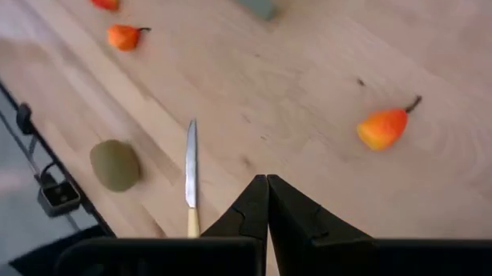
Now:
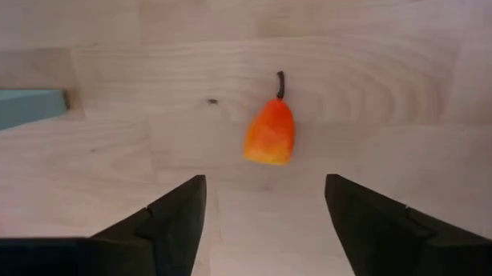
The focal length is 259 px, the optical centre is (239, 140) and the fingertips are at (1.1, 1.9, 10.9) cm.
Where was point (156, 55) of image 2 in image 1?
[352, 31]
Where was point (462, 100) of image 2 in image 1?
out of view
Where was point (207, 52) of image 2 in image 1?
[387, 52]
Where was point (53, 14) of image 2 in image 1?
out of view
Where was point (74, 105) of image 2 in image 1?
[274, 20]
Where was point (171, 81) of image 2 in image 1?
[345, 51]
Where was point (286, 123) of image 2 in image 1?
[400, 126]
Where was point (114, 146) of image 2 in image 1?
[273, 62]
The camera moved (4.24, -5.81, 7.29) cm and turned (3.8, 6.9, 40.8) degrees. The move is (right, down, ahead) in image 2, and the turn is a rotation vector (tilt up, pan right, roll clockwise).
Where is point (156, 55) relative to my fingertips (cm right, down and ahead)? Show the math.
In image 1: (352, 31)
Lens distortion: small
Corrected for the turn = (352, 31) rotated by (-3.8, -6.9, -40.8) degrees = (230, 18)
Parallax in x = 230 - 156 = 74 px
Pixels from centre = 230 - 239 = -9 px
Depth = (focal length * move right - pixels from centre * move ahead) / parallax = (259 * 4.24 - (-9) * 7.29) / 74 = (1098.16 - (-65.61)) / 74 = 1163.77 / 74 = 15.7 cm
Right of the camera = (x - centre x) * depth / focal length = (156 - 239) * 15.7 / 259 = -5.0 cm
Down from the camera = (y - centre y) * depth / focal length = (55 - 140) * 15.7 / 259 = -5.2 cm
From the fingertips = (right, down, depth) - fingertips = (-5.0, -5.2, 15.7) - (1.1, 1.9, 10.9) = (-6.1, -7.1, 4.8) cm
Between the fingers? no
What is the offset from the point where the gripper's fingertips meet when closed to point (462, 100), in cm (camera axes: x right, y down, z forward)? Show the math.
In image 1: out of view, so can't triangulate
Depth: about 13.0 cm
Right of the camera = (x - centre x) * depth / focal length = (462 - 239) * 13.0 / 259 = 11.2 cm
Down from the camera = (y - centre y) * depth / focal length = (100 - 140) * 13.0 / 259 = -2.0 cm
From the fingertips = (right, down, depth) - fingertips = (11.2, -2.0, 13.0) - (1.1, 1.9, 10.9) = (10.1, -3.9, 2.1) cm
Between the fingers? no
